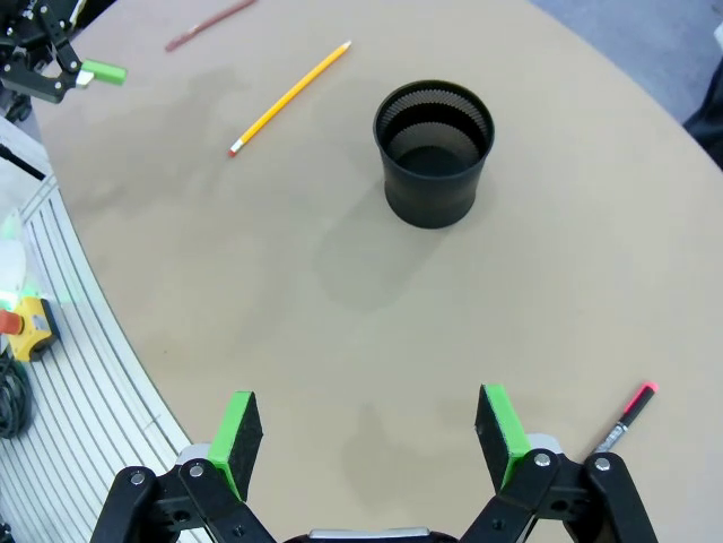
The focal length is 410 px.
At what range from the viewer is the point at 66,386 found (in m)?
0.515

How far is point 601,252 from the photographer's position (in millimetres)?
327

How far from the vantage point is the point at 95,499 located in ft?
1.542

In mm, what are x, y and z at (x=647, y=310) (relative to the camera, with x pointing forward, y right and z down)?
(309, 261, 25)

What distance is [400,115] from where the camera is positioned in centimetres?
30.2

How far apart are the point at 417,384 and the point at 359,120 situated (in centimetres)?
25.4

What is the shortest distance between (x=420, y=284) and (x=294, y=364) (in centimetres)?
12.7

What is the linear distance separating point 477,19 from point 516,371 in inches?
15.26

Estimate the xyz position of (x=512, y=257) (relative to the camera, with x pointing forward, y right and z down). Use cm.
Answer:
(33.7, 13.1, -2.2)

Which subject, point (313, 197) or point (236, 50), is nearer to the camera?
point (313, 197)

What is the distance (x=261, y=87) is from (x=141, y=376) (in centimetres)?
40.2

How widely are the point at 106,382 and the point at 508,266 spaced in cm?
54.6

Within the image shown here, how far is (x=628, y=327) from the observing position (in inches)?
12.17

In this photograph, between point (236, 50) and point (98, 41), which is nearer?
point (236, 50)

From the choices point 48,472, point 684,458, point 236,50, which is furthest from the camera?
point 48,472

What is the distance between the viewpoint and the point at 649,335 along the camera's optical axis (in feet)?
0.999

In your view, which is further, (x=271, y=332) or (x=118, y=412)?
(x=118, y=412)

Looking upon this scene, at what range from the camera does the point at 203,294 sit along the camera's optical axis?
0.367m

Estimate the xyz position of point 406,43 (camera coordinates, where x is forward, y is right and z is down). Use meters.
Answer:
(0.400, 0.050, -0.264)

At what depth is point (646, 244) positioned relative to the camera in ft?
1.053

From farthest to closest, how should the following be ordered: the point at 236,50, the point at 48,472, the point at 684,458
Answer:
the point at 48,472 → the point at 236,50 → the point at 684,458

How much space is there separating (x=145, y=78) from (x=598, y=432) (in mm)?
648

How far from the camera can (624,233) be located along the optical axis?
1.071 ft
